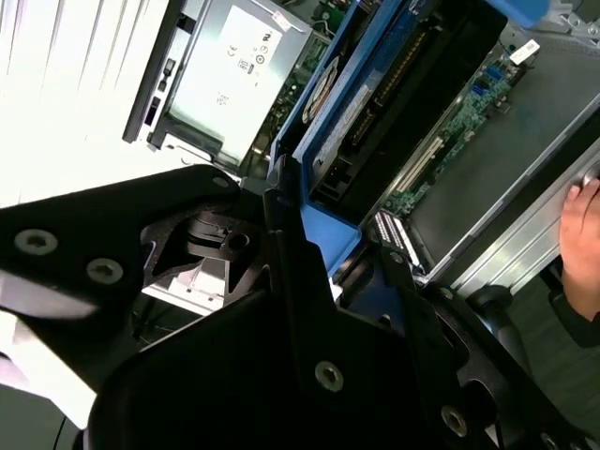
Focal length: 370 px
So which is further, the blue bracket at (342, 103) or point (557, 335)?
Point (557, 335)
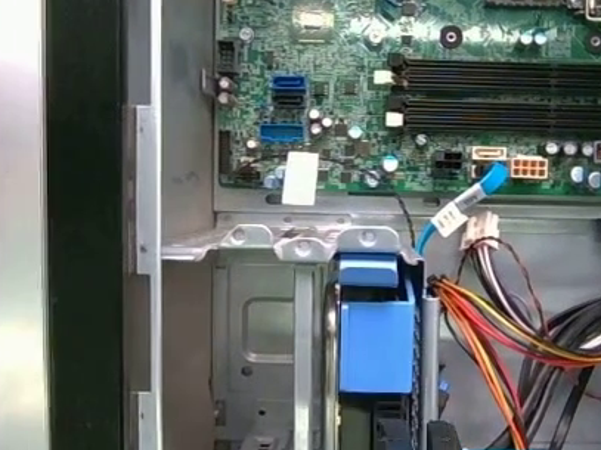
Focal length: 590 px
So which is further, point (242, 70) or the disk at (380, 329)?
Point (242, 70)
